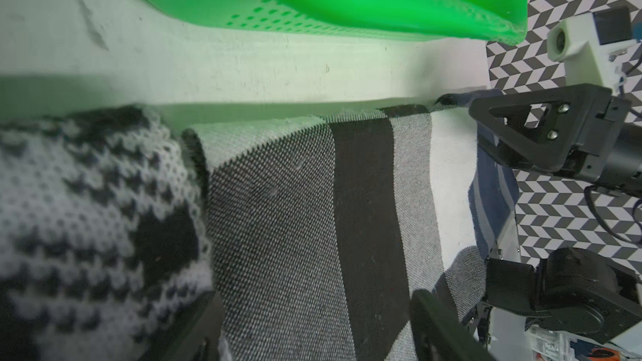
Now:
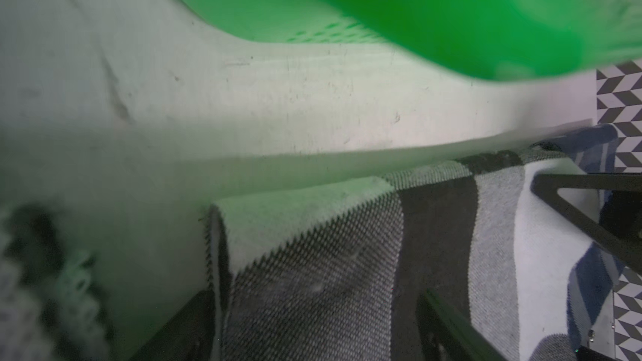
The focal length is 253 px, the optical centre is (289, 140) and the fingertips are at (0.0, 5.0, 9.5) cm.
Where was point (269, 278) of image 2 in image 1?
[236, 177]
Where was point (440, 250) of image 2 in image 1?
[368, 173]
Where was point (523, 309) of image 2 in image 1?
[442, 227]
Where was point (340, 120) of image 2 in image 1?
[278, 80]
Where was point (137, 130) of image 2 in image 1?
[111, 55]
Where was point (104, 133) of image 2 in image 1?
[83, 55]
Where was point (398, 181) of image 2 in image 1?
[329, 117]
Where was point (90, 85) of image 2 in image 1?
[68, 16]
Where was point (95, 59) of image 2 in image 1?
out of view
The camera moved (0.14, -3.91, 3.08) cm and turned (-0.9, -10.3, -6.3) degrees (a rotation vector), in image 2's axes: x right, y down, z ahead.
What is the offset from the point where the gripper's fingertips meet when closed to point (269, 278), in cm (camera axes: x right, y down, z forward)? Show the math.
Match in image 1: (236, 177)
Lens distortion: small
Corrected for the turn = (236, 177) rotated by (0.9, 10.3, 6.3) degrees = (279, 169)
Parallax in y = 169 - 278 = -109 px
Pixels from centre = 169 - 140 = 29 px
Depth = (focal length * move down - pixels from centre * move ahead) / parallax = (253 * (-3.91) - 29 * 3.08) / (-109) = (-989.23 - 89.32) / (-109) = -1078.55 / (-109) = 9.9 cm
Right of the camera ~ -0.8 cm
Down from the camera ~ 5.1 cm
From the fingertips = (right, down, depth) - fingertips = (-0.8, 5.1, 9.9) - (0.0, 5.0, 9.5) = (-0.8, 0.1, 0.4) cm
Would the fingertips close on that exact spot? yes
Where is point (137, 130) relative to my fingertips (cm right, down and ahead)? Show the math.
Match in image 1: (111, 55)
Lens distortion: small
Corrected for the turn = (111, 55) rotated by (0.9, 10.3, 6.3) degrees = (180, 44)
Parallax in y = 44 - 130 = -86 px
Pixels from centre = 44 - 140 = -96 px
Depth = (focal length * move down - pixels from centre * move ahead) / parallax = (253 * (-3.91) - (-96) * 3.08) / (-86) = (-989.23 - (-295.68)) / (-86) = -693.55 / (-86) = 8.1 cm
Right of the camera = (x - centre x) * depth / focal length = (137 - 289) * 8.1 / 253 = -4.9 cm
Down from the camera = (y - centre y) * depth / focal length = (130 - 140) * 8.1 / 253 = -0.3 cm
From the fingertips = (right, down, depth) - fingertips = (-4.9, -0.3, 8.1) - (0.0, 5.0, 9.5) = (-4.9, -5.3, -1.4) cm
Would the fingertips close on that exact spot? no
